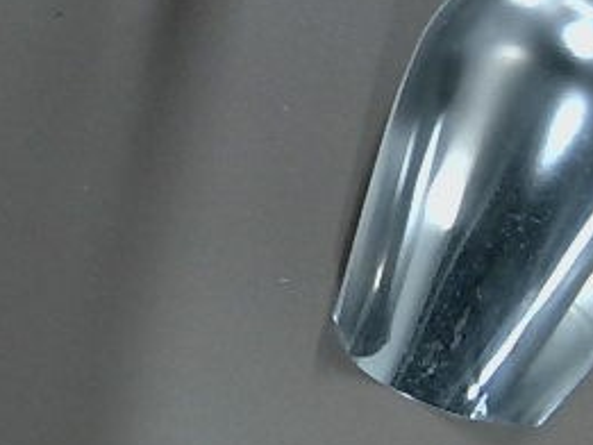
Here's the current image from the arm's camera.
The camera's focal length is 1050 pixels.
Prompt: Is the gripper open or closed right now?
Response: Can't tell, no jaws visible

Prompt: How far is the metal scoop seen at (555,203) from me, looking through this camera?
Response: Around 30.9 cm

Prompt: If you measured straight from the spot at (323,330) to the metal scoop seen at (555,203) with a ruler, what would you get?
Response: Around 8.2 cm

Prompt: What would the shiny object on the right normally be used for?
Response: It looks meant for picking up and moving loose material such as grain, flour or ice.

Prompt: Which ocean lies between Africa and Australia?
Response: The Indian Ocean lies between Africa and Australia.

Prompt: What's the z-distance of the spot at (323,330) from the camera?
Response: Around 33.8 cm

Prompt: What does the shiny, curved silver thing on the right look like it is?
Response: A metal scoop

